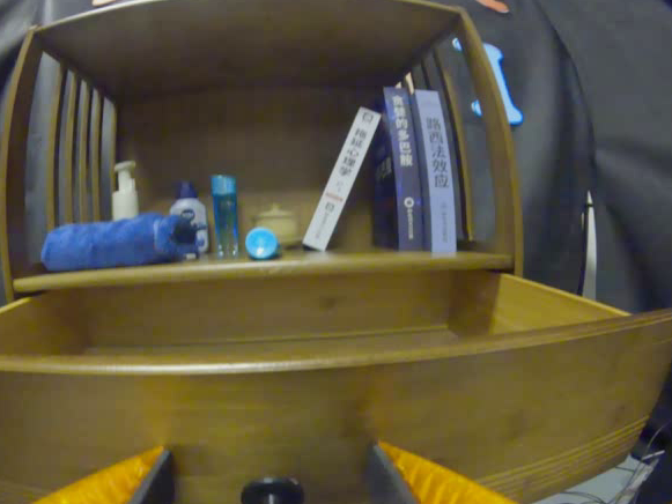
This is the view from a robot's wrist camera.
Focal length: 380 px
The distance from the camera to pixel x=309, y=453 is 5.2 inches.
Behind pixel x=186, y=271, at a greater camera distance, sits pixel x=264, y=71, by 10.5 inches.
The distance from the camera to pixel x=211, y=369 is 4.9 inches.
